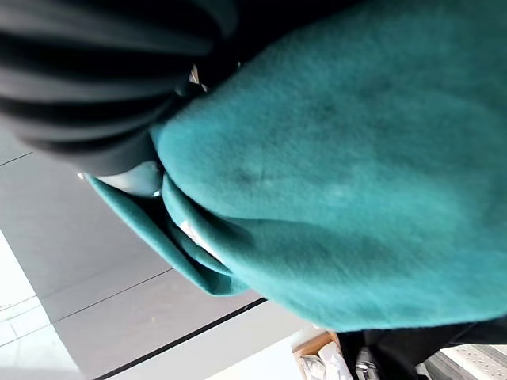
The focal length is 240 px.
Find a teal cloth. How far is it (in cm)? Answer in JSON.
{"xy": [338, 173], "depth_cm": 5.1}
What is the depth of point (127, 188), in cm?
7.6
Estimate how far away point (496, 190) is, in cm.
4.3
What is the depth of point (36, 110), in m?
0.05
